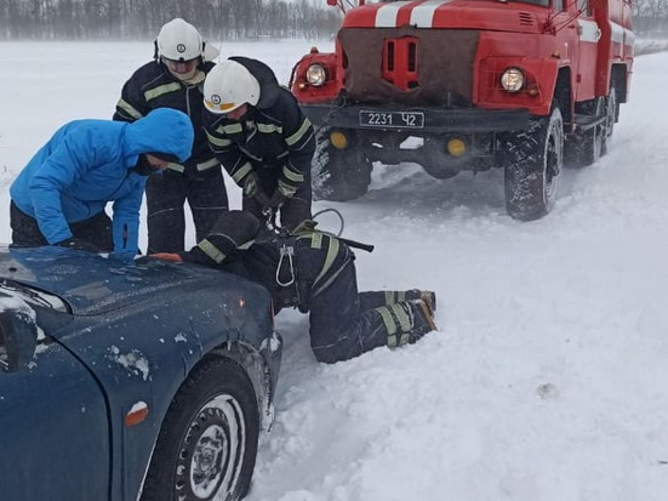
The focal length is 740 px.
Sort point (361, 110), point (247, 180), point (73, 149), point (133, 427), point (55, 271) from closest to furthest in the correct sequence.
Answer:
point (133, 427)
point (55, 271)
point (73, 149)
point (247, 180)
point (361, 110)

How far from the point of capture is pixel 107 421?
6.95ft

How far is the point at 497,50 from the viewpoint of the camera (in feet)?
19.8

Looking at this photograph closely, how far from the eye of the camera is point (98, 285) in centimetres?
257

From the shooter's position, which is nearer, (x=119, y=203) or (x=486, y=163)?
(x=119, y=203)

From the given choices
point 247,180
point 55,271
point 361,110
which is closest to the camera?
point 55,271

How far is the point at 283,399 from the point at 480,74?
356 centimetres

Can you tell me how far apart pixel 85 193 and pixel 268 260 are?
1140 mm

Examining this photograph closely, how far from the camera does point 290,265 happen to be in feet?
12.2

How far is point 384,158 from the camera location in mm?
6647

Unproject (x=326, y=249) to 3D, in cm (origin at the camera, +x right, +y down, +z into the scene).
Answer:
(-3, -1, 378)

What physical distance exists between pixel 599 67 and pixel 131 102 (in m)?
6.21

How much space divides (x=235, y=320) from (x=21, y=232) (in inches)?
75.1

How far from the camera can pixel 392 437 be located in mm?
3108

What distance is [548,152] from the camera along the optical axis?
21.9 feet

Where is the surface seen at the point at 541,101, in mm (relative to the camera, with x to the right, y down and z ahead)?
(1713, -1234, 5958)

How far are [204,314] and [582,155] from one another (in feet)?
24.4

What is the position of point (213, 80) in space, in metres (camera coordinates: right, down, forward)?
(-0.71, -1.01, 4.44)

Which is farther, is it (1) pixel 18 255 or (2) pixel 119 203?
(2) pixel 119 203

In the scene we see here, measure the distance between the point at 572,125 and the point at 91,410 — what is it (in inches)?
251

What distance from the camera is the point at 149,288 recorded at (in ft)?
8.78

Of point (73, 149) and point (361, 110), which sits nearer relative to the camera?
point (73, 149)

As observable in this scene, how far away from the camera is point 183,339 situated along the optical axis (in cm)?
250
